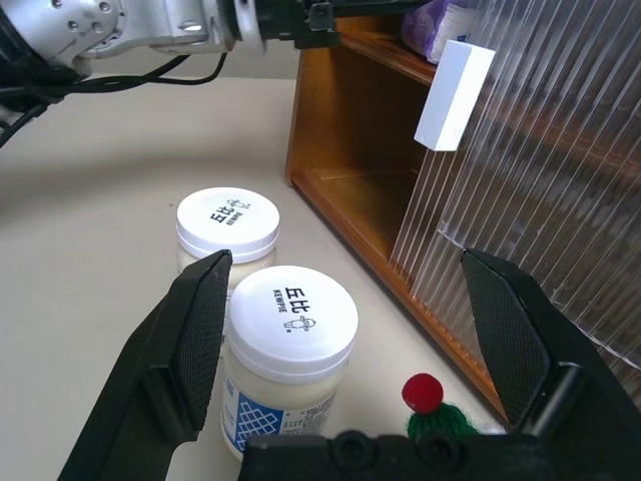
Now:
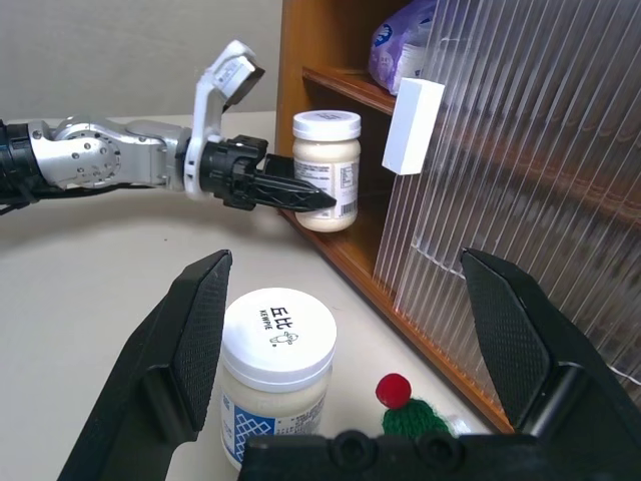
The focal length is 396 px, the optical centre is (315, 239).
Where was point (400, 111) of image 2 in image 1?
[441, 79]
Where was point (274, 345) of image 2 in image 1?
[289, 330]
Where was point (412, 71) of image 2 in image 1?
[454, 37]
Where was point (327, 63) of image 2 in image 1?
[356, 26]
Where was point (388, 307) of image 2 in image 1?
[404, 294]
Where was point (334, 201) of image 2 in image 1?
moved
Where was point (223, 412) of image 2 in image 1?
[226, 397]
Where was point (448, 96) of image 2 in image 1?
[497, 66]
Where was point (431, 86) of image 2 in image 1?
[480, 52]
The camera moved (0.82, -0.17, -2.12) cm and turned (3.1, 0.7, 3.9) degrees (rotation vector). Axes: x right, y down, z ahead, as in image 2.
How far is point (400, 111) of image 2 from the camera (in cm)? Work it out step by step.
Same point in image 1: (441, 79)
Lens distortion: small
Without the rotation = (441, 79) rotated by (-3.1, -0.7, -3.9) degrees = (423, 96)
Parallax in x = 423 − 400 = 23 px
Pixels from centre = 423 − 315 = 108 px
Depth = (focal length × move right − pixels from centre × move ahead) ÷ parallax = (396 × 0.82 − 108 × (-2.12)) ÷ 23 = (324.72 − (-228.96)) ÷ 23 = 553.68 ÷ 23 = 24.1 cm
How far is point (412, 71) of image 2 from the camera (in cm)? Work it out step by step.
Same point in image 1: (454, 37)
Lens distortion: small
Without the rotation = (454, 37) rotated by (-3.1, -0.7, -3.9) degrees = (432, 56)
Parallax in x = 432 − 412 = 20 px
Pixels from centre = 432 − 315 = 117 px
Depth = (focal length × move right − pixels from centre × move ahead) ÷ parallax = (396 × 0.82 − 117 × (-2.12)) ÷ 20 = (324.72 − (-248.04)) ÷ 20 = 572.76 ÷ 20 = 28.6 cm
